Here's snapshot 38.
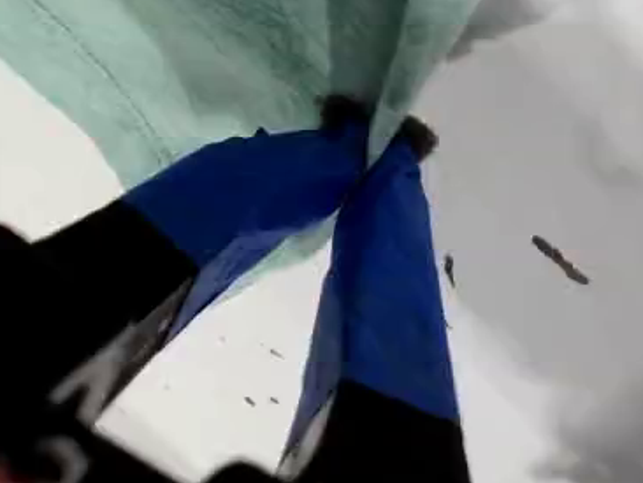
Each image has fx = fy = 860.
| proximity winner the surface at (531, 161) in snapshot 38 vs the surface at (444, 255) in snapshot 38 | surface at (531, 161) in snapshot 38 |
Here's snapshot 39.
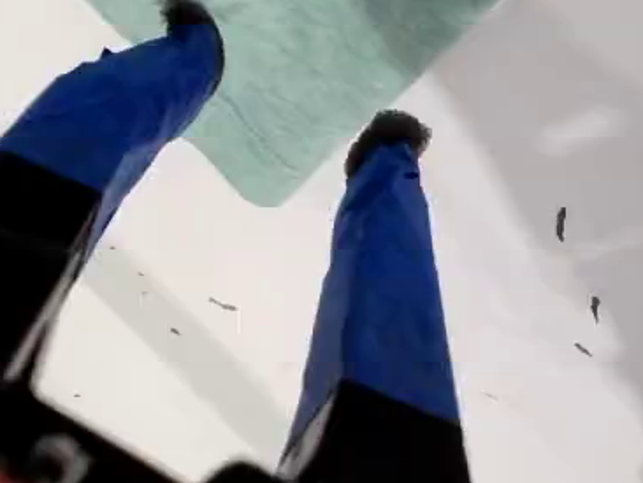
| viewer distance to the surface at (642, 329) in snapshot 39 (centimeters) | 24.0 |
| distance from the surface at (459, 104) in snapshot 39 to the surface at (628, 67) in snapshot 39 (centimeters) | 4.2 |
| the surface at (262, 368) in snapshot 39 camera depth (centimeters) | 31.7 |
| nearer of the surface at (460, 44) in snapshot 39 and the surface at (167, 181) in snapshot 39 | surface at (460, 44) in snapshot 39 |
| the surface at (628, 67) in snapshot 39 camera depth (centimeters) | 19.4 |
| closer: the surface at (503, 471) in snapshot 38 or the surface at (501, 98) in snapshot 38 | surface at (501, 98) in snapshot 38 |
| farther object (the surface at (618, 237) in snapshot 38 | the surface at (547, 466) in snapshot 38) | surface at (547, 466) in snapshot 38 |
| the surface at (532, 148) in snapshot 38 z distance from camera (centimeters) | 16.2 |
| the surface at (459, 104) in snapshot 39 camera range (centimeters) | 21.7 |
